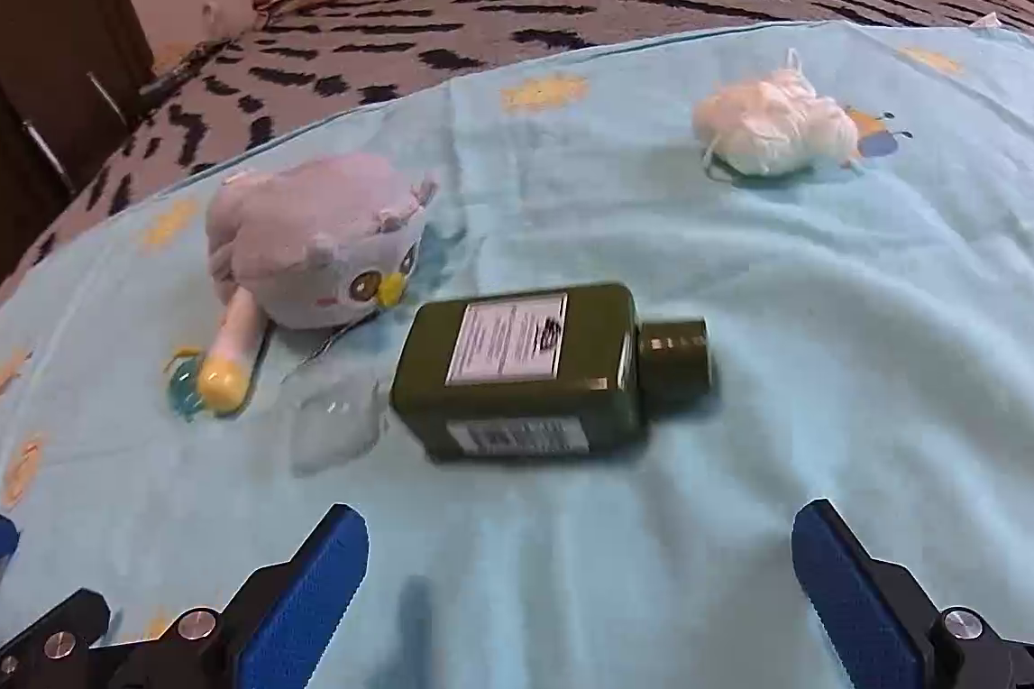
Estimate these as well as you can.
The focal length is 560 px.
gripper opening for the green bottle seen at (553, 372): 1.7 inches
the green bottle seen at (553, 372) overall length: 3.2 inches
the green bottle seen at (553, 372) distance to camera: 5.2 inches
